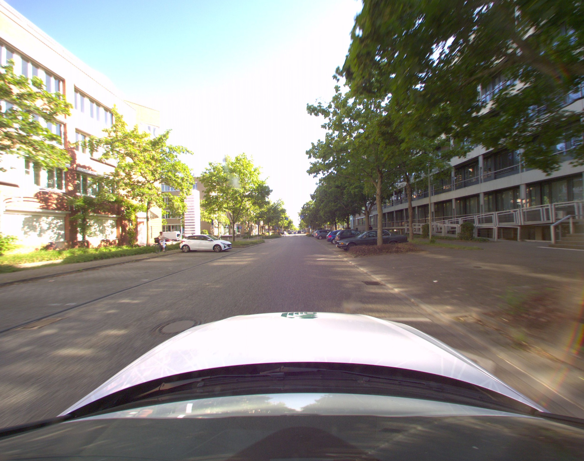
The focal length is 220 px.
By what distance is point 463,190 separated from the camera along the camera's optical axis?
23.0 meters

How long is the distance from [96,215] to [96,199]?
144 centimetres

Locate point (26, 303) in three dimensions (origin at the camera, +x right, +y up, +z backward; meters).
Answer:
(-6.53, -1.77, -5.29)

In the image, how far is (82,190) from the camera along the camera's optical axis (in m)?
18.1

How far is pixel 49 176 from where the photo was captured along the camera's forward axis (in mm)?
16149

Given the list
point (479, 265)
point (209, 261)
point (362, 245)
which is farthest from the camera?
point (362, 245)

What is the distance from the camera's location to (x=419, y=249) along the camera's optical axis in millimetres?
12098

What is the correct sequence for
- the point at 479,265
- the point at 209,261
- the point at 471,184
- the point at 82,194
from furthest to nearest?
1. the point at 471,184
2. the point at 82,194
3. the point at 209,261
4. the point at 479,265

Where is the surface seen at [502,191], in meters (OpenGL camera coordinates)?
(18.90, 3.41, -20.05)

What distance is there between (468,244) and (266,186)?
773 inches

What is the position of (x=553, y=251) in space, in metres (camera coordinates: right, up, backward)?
(11.03, -0.96, -9.37)

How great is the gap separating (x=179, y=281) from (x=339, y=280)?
17.1ft

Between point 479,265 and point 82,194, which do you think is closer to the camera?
point 479,265

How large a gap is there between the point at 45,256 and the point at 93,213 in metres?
6.03

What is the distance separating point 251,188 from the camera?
76.0 feet

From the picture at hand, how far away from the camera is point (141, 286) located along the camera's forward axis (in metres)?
6.70

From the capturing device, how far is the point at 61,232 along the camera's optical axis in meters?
16.4

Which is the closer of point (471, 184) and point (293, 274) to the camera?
point (293, 274)

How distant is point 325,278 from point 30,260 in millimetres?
18006

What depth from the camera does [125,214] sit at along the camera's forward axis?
2125cm

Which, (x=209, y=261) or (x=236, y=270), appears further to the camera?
(x=209, y=261)

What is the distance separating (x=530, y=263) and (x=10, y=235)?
2481cm

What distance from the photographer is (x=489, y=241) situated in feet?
49.4
